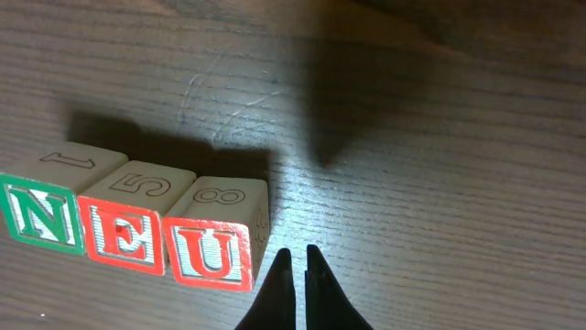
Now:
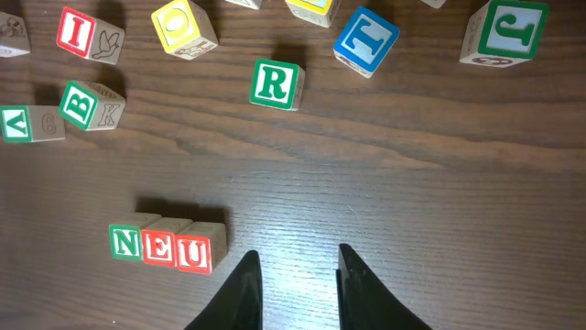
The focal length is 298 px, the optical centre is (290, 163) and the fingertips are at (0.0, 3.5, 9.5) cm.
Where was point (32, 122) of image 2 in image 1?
out of view
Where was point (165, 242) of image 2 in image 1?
[139, 228]
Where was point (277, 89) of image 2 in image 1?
out of view
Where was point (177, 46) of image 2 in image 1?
out of view
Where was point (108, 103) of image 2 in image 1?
out of view
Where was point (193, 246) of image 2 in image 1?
[209, 239]
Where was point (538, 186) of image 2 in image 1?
out of view
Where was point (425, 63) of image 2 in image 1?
out of view
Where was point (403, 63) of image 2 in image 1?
out of view
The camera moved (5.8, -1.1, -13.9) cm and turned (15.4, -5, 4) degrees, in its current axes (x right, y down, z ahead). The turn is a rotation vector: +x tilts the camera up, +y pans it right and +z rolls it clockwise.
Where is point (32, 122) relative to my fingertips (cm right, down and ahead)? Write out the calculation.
Match in image 1: out of view, so can't triangulate
Depth ~ 24.3 cm
Right of the camera ~ -21.3 cm
Down from the camera ~ -3.4 cm
From the fingertips = (right, down, depth) - fingertips = (-21.3, -3.4, 24.3) - (0.0, 3.5, 9.5) = (-21.3, -6.9, 14.8) cm
Would the fingertips close on that exact spot? no
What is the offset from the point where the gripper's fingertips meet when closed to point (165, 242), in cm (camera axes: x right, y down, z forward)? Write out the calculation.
Match in image 1: (139, 228)
Lens distortion: small
With the camera's turn undone = (139, 228) rotated by (-15.4, 5, -4) degrees = (165, 325)
Parallax in y = 325 - 242 = 83 px
Pixels from centre = 325 - 163 = 162 px
Depth = (focal length * move down - pixels from centre * move ahead) / parallax = (298 * (-1.1) - 162 * (-13.9)) / 83 = (-327.8 - (-2251.8)) / 83 = 1924 / 83 = 23.2 cm
Right of the camera = (x - centre x) * depth / focal length = (165 - 290) * 23.2 / 298 = -9.7 cm
Down from the camera = (y - centre y) * depth / focal length = (242 - 163) * 23.2 / 298 = 6.2 cm
From the fingertips = (right, down, depth) - fingertips = (-9.7, 6.2, 23.2) - (0.0, 3.5, 9.5) = (-9.7, 2.7, 13.7) cm
Would the fingertips close on that exact spot? no
